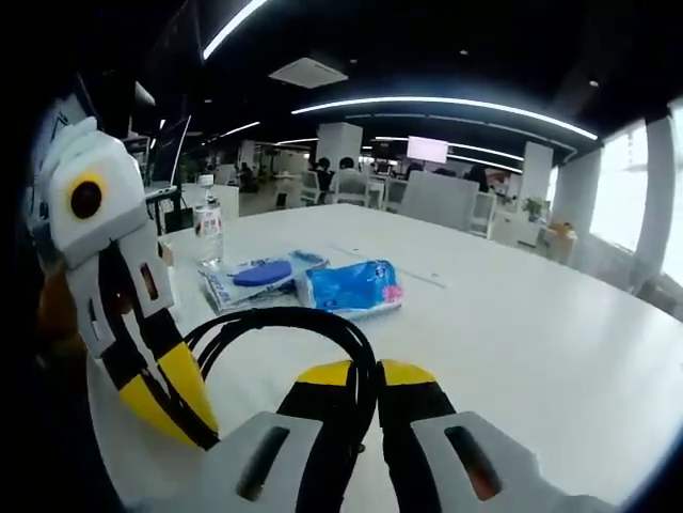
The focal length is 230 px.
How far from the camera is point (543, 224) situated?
2.598 m

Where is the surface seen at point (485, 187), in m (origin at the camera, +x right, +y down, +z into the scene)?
(1.554, -0.941, 2.481)

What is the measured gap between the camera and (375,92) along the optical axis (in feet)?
11.136

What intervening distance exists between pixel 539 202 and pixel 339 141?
440.2cm

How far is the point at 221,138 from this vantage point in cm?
413.1

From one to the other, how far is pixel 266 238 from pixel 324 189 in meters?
3.117

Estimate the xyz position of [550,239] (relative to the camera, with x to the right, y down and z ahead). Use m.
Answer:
(2.716, -0.314, 2.455)

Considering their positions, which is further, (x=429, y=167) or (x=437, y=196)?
(x=429, y=167)

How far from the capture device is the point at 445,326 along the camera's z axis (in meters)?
0.304

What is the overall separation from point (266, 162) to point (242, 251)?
17.760 ft

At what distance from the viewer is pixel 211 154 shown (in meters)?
4.122

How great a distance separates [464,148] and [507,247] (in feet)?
15.565

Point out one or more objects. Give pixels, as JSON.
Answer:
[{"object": "black cable", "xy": [282, 321]}]

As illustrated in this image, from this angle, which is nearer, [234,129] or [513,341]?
[513,341]

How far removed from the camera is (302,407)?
0.220 feet

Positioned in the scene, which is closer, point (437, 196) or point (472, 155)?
point (437, 196)

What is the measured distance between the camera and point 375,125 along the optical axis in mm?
4926

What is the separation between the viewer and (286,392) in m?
0.180
